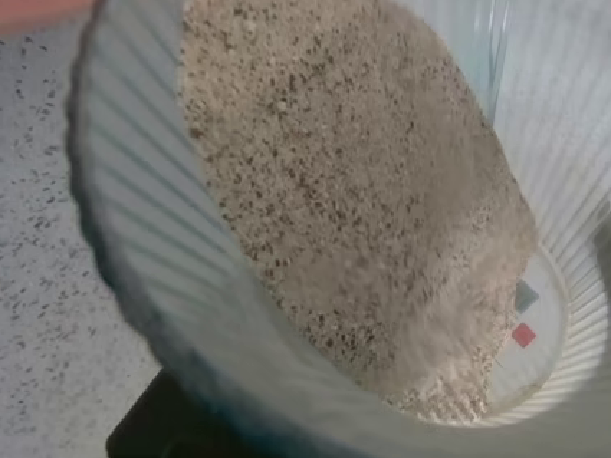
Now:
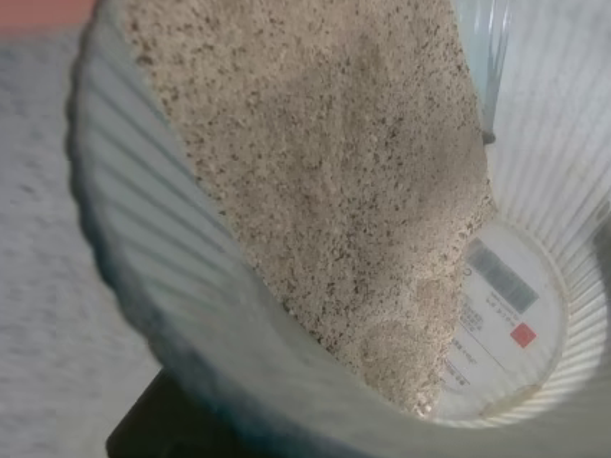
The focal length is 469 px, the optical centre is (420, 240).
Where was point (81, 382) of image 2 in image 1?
[10, 419]
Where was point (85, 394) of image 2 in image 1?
[14, 431]
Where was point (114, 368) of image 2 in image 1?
[53, 401]
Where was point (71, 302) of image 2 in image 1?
[6, 330]
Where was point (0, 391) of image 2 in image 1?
out of view
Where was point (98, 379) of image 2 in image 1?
[32, 415]
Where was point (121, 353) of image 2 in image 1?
[63, 386]
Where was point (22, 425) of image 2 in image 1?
out of view
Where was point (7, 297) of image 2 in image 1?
out of view
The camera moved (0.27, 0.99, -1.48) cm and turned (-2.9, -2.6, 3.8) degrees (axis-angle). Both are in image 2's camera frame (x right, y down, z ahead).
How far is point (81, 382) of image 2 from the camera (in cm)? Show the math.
Same point in image 1: (10, 419)
Lens distortion: too large to triangulate
Depth by eye ~ 24.5 cm
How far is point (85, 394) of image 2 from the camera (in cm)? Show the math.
Same point in image 1: (14, 431)
Lens distortion: small
With the camera's turn undone = (14, 431) rotated by (2.9, 2.6, -3.8) degrees = (69, 422)
Parallax in y = 422 - 394 = 28 px
Pixels from centre = 422 - 240 = 182 px
Depth = (focal length * move down - pixels from centre * move ahead) / parallax = (469 * 0.99 - 182 * (-1.48)) / 28 = (464.31 - (-269.36)) / 28 = 733.67 / 28 = 26.2 cm
